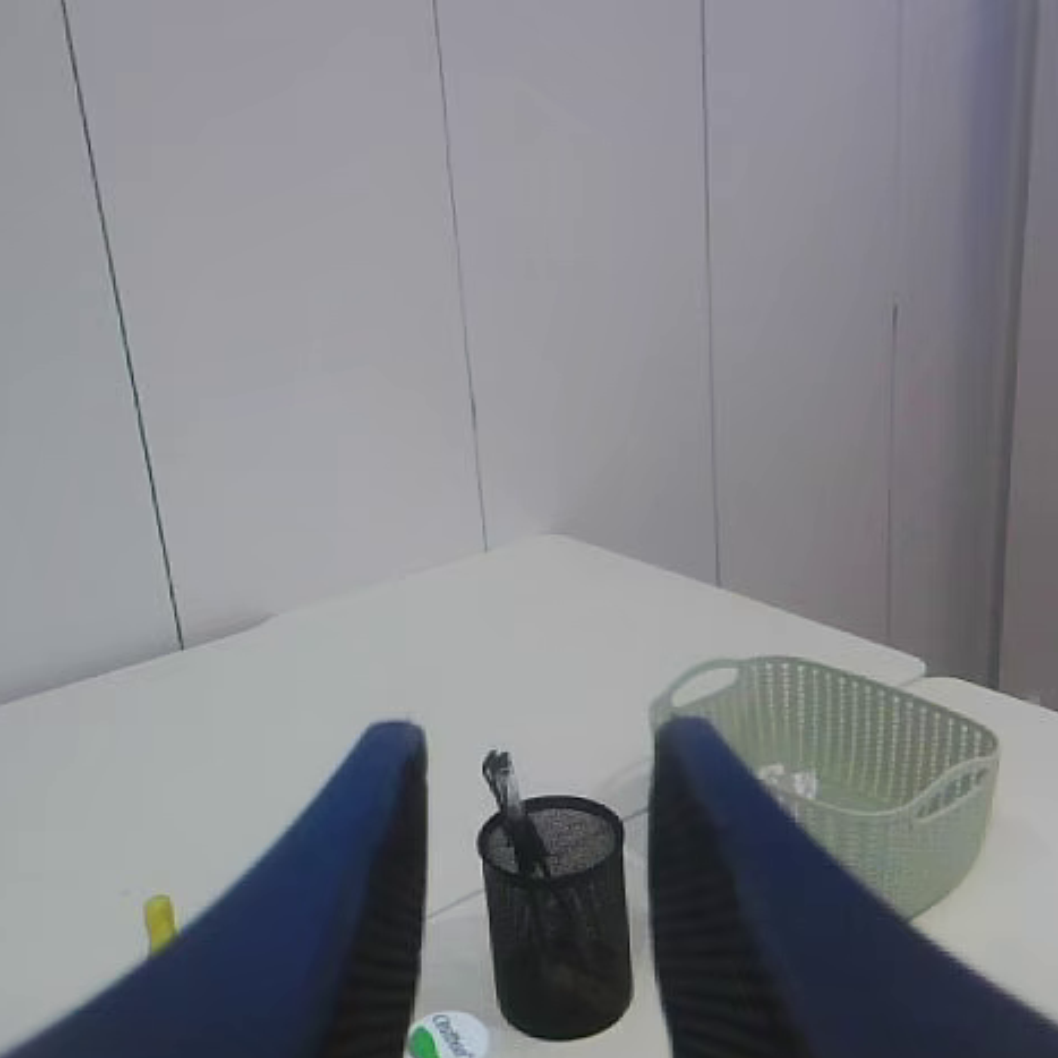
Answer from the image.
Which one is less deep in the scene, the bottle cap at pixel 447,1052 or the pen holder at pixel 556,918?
bottle cap
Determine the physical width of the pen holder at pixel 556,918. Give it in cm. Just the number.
7.7
